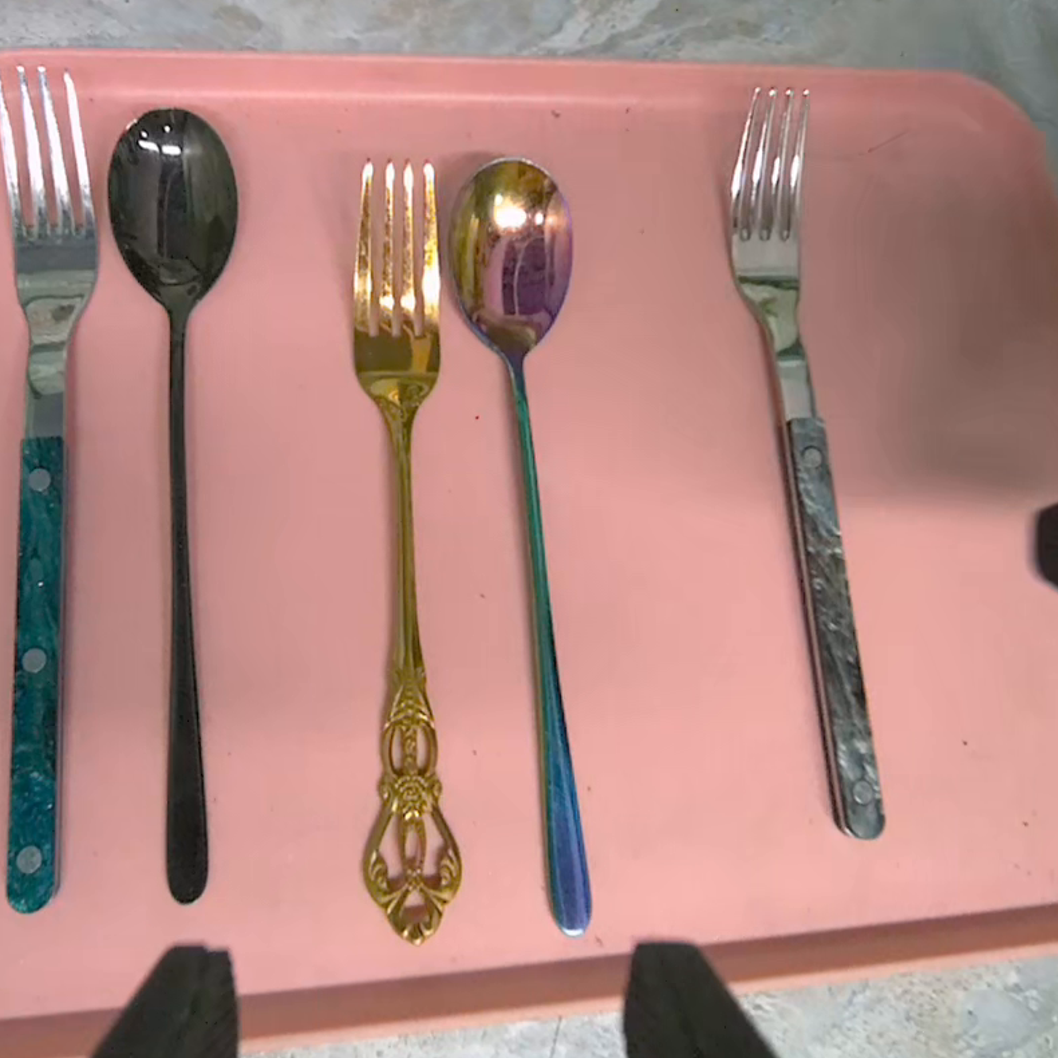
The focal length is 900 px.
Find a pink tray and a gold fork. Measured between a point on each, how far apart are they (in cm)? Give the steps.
Pink tray: pixel (1039, 739), depth ≈ 27.2 cm
Gold fork: pixel (397, 237), depth ≈ 29.1 cm
Gap across the image ≈ 24.4 cm
Depth gap = 29.1 − 27.2 = 1.9 cm
Straight-line distance = √(gap across the image² + depth gap²) = √(24.4² + 1.9²) = 24.5 cm
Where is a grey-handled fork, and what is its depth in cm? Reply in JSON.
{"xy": [781, 114], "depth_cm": 32.2}
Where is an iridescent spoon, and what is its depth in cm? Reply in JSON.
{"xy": [512, 220], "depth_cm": 27.2}
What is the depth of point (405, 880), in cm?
23.9
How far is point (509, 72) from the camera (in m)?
0.305
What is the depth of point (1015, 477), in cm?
29.5
